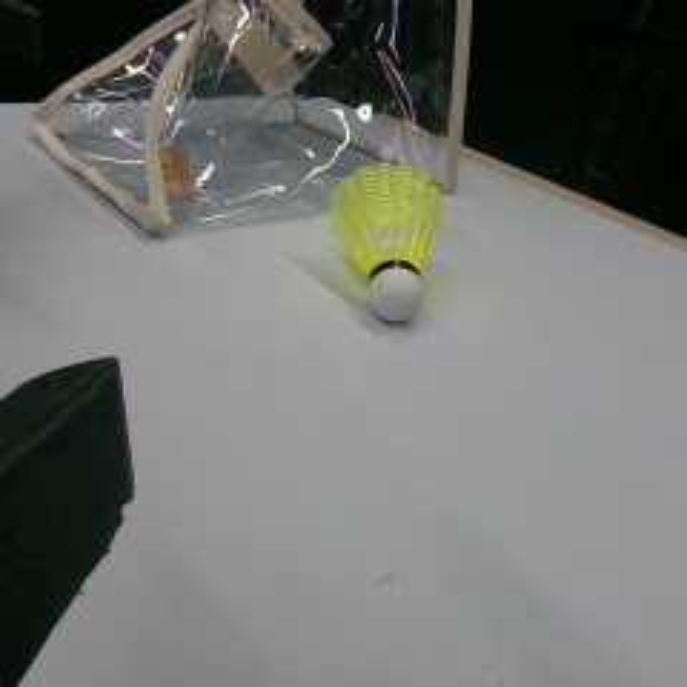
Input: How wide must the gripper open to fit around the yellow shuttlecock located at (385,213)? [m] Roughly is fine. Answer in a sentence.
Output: For the yellow shuttlecock located at (385,213), the width is 0.05 m.
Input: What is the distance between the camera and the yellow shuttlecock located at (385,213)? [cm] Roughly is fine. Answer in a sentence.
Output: In this image, the depth of the yellow shuttlecock located at (385,213) is roughly 33 cm.
